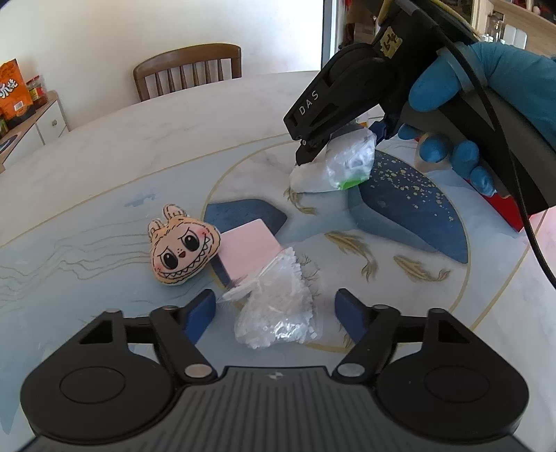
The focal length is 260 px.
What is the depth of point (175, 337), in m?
0.078
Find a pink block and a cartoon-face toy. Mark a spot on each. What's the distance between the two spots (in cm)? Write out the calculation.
Pink block: pixel (247, 247), depth ~ 18.5 cm
Cartoon-face toy: pixel (184, 243), depth ~ 16.5 cm
Gap across the image ~ 4.1 cm
Depth gap = 18.5 - 16.5 = 2.0 cm
Total distance = sqrt(gap across the image**2 + depth gap**2) = sqrt(4.1**2 + 2.0**2) = 4.6 cm
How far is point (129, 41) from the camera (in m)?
0.718
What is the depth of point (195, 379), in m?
0.054
